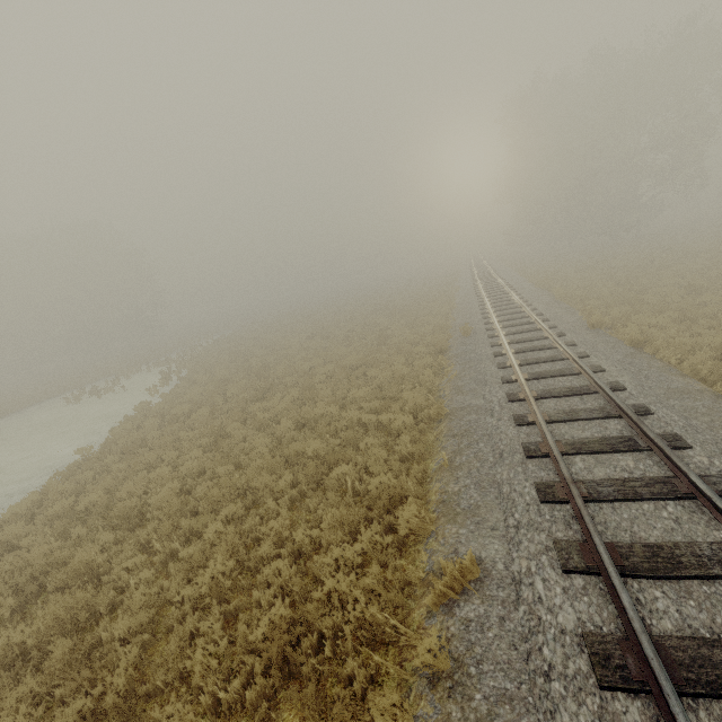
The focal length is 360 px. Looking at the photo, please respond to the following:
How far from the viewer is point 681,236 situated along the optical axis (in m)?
31.6

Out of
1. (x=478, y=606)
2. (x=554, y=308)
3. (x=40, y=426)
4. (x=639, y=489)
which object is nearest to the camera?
(x=478, y=606)

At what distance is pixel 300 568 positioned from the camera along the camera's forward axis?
618 centimetres

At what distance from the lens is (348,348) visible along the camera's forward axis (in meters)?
19.9

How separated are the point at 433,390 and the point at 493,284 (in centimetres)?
1881

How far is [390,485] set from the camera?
23.9 feet

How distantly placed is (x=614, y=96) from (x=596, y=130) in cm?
367

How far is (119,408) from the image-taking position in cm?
2164

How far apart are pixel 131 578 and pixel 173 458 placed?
5.17 metres

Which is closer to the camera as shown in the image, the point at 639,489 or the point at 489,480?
the point at 639,489

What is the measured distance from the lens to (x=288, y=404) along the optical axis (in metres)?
12.9

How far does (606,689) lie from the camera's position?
3.22 m

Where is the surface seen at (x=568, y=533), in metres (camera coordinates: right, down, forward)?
(2.80, 2.33, 4.88)

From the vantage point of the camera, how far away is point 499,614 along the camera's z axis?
422cm

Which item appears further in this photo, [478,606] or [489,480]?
[489,480]

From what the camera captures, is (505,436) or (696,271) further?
(696,271)

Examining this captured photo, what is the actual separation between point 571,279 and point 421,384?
17.6m

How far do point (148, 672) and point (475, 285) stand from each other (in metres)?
29.0

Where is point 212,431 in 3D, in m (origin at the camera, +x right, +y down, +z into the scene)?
(-4.94, 2.35, 12.02)

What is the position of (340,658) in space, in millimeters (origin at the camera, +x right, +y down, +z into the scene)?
(-269, 3837, 4660)

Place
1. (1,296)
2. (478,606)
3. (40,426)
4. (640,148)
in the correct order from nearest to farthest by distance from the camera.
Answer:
(478,606) < (40,426) < (640,148) < (1,296)

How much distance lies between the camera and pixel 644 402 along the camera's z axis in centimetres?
750
